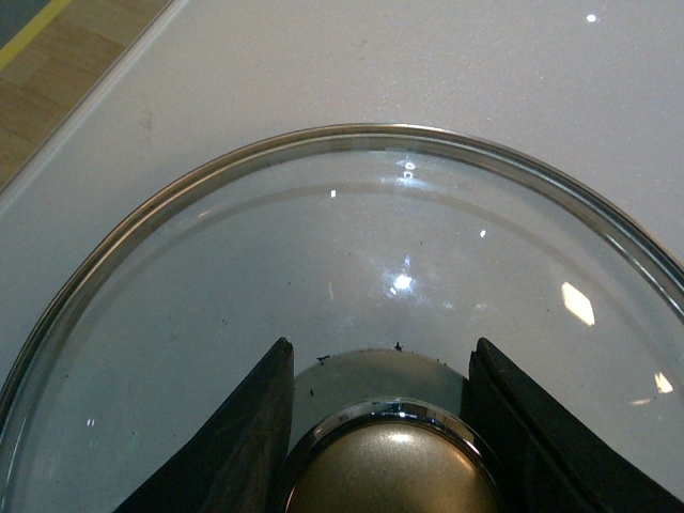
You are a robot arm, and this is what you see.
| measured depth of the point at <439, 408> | 7.8cm. |
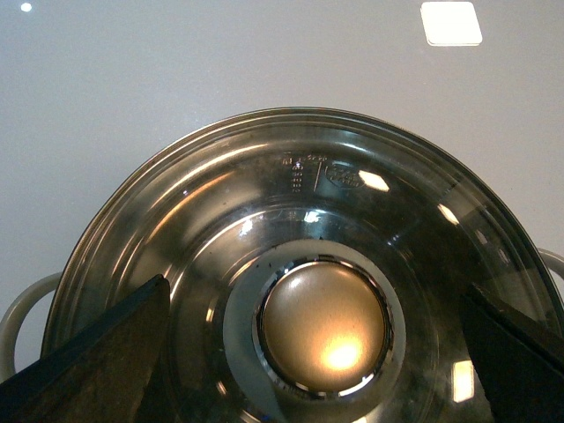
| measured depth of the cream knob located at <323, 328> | 10.7cm. |
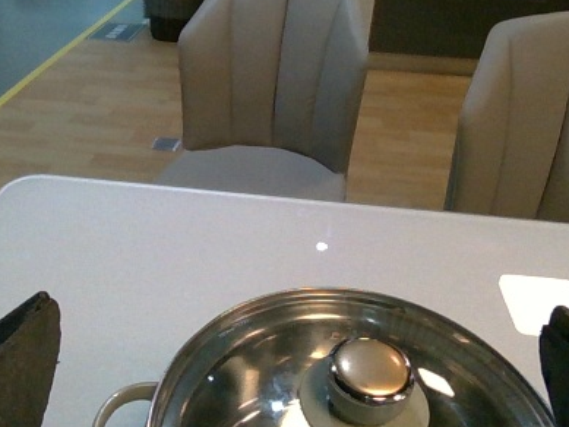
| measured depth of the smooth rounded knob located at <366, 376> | 30.2cm. |
